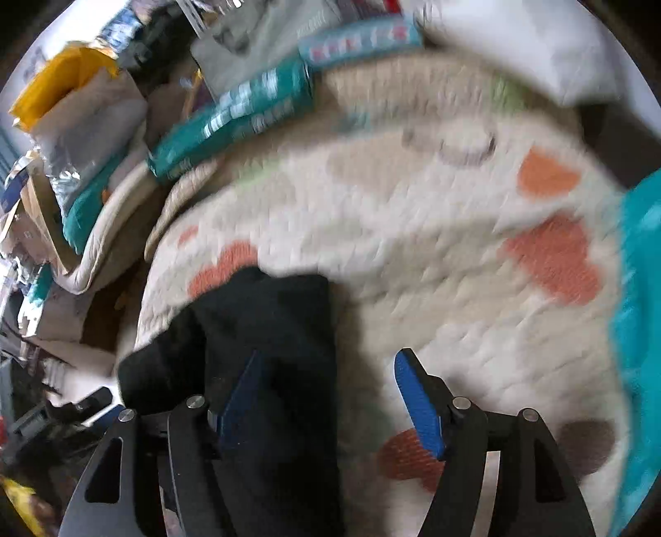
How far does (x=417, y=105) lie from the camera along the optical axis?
29.0 centimetres

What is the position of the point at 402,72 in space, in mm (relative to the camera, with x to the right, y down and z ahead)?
(117, -328, 277)

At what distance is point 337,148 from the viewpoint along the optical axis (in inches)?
12.50

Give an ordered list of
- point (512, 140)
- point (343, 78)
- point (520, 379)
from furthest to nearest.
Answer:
point (343, 78)
point (512, 140)
point (520, 379)

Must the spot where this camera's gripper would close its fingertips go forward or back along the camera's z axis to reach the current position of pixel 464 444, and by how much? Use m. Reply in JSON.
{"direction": "back", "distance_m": 0.070}

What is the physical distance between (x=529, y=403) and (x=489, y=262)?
0.113m

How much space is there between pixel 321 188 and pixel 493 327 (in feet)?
0.755

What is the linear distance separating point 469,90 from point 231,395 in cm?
45.2

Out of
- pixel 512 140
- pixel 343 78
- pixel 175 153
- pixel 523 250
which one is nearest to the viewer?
pixel 523 250

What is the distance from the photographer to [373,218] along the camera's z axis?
0.235 metres

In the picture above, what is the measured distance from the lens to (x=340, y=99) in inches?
12.21

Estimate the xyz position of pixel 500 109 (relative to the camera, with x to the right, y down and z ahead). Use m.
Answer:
(0.264, -0.267, 0.249)

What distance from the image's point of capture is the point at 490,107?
25.4 centimetres

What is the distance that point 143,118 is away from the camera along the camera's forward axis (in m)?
0.442

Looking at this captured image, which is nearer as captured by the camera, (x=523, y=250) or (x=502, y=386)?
(x=502, y=386)

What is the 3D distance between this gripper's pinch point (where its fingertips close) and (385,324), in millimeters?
75

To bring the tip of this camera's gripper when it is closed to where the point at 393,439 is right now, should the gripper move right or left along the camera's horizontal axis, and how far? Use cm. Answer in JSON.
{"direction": "right", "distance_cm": 4.5}

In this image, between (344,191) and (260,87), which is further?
(260,87)

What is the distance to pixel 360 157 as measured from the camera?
284 mm

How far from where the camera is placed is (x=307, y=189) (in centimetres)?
28.9

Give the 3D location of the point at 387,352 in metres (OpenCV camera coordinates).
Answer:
(0.045, 0.051, 0.180)

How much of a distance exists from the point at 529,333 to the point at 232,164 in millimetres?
451

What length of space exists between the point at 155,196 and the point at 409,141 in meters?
0.454

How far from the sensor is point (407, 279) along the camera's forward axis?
0.630 ft

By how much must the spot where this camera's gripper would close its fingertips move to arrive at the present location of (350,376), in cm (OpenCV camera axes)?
(1.6, 3.2, 5.1)

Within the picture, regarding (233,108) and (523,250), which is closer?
(523,250)

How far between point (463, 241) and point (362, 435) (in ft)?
0.537
